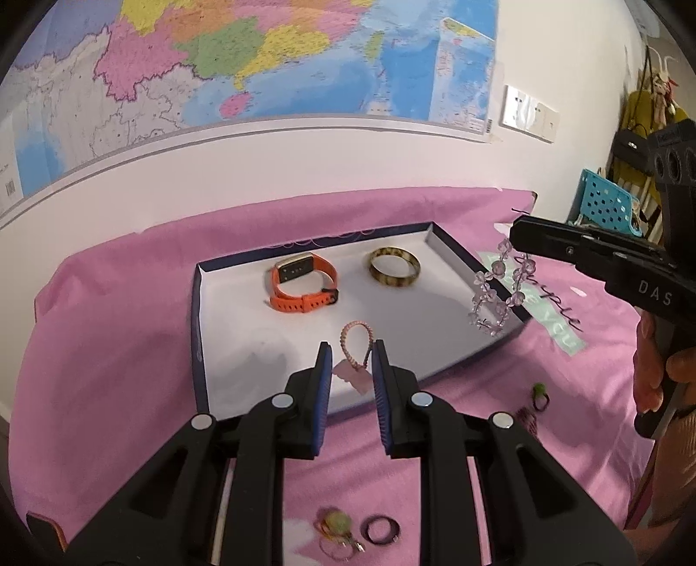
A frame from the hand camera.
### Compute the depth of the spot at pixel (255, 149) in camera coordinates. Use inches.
11.3 inches

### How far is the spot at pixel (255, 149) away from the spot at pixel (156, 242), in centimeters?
17.4 centimeters

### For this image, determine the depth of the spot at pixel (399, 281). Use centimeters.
28.3 centimeters

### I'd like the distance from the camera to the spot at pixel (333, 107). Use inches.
11.4 inches

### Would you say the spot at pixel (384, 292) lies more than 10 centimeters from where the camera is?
yes

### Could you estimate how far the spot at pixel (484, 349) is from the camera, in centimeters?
20.0 centimeters

